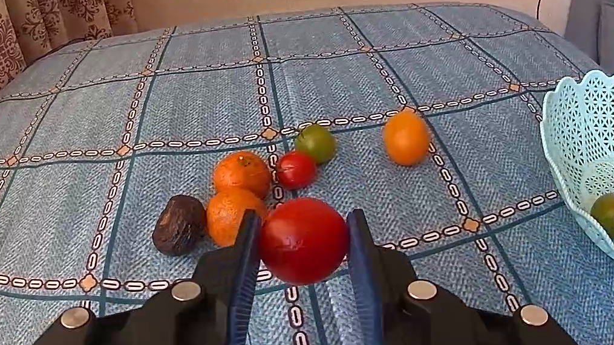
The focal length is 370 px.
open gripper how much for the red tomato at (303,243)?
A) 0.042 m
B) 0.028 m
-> B
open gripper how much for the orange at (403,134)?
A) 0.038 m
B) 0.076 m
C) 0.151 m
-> A
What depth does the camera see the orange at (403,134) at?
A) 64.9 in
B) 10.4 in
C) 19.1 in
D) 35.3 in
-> B
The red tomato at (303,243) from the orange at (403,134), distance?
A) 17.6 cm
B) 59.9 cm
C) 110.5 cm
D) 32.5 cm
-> A
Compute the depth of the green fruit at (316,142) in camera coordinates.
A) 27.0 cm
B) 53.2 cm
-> A
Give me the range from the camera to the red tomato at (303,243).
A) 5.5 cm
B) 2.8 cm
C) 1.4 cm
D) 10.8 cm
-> D
